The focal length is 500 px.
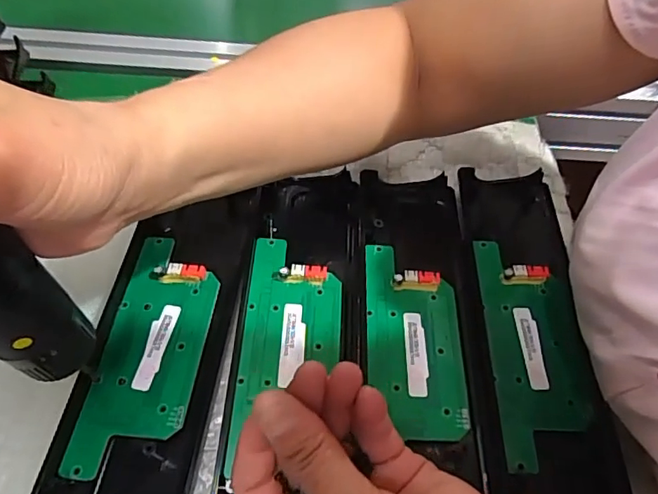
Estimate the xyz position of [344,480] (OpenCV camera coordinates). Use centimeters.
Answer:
(0.5, 7.8, 16.6)

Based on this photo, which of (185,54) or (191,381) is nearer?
(191,381)

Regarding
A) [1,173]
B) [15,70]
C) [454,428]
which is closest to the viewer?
[1,173]

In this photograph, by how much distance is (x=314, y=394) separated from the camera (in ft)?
0.588

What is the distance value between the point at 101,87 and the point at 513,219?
0.343 metres

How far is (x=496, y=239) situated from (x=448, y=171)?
7.7 cm

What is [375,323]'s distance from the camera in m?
0.291

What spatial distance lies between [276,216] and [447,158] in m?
0.143

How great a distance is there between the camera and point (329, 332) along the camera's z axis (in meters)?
0.286

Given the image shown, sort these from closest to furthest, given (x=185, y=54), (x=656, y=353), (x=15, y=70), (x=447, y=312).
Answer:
(x=656, y=353)
(x=447, y=312)
(x=15, y=70)
(x=185, y=54)

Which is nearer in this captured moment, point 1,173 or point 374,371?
point 1,173

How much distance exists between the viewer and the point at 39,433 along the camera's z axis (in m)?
0.258

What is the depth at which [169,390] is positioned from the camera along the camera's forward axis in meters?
0.262

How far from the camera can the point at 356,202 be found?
34.9 cm

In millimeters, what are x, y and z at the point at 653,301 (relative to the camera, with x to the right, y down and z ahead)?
(127, 21, 196)

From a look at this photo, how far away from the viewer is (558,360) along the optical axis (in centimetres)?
28.4

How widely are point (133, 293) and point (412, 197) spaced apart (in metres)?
0.193

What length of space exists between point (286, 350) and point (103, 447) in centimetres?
10.3

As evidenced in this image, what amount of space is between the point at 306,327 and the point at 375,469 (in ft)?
0.340

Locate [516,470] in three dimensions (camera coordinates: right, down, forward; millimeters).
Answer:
(95, 113, 253)

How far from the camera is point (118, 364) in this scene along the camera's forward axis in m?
0.270

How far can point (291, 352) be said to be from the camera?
0.278 m
